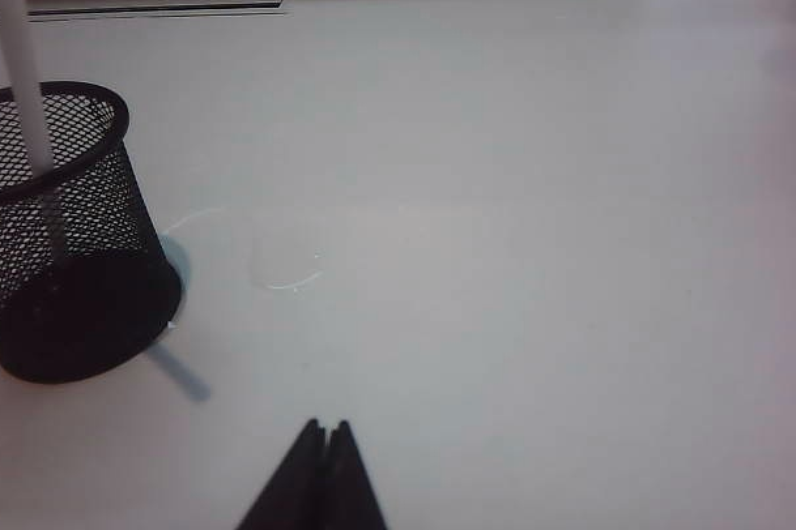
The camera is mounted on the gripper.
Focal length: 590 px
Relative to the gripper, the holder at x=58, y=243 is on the left.
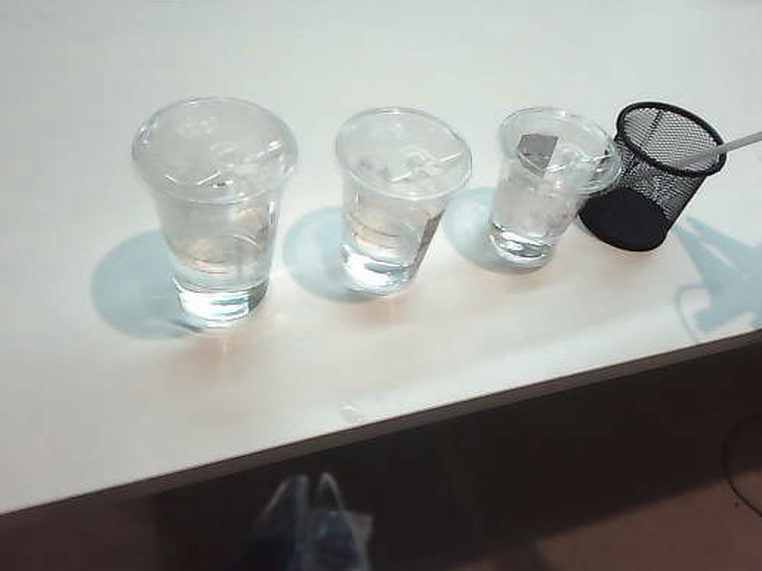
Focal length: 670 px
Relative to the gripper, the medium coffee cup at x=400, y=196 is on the right.
